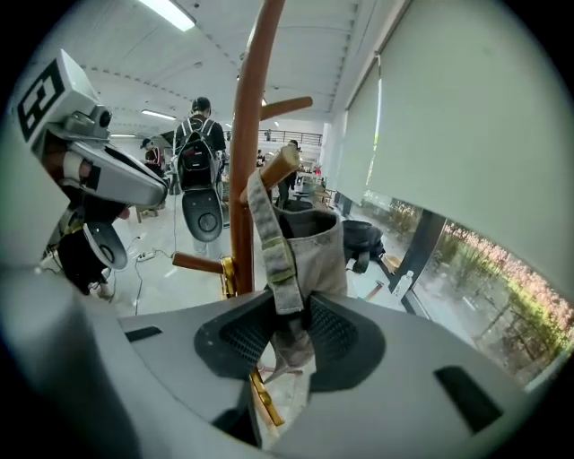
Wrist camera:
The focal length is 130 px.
What distance is the point at (x=327, y=129) from the camera at? Answer in centimetres. No need to be exact. Tell me briefly.
Around 486 cm.
Please report the distance between the lens and the point at (x=376, y=114). Answer in centimetres. No need to be exact. Answer in a sentence.
I'd estimate 116 cm.
Report the point-to-point distance between the point at (x=327, y=129) and the point at (x=394, y=290). Answer in centimetres. No need to be exact. Answer in a sentence.
I'd say 618 cm.
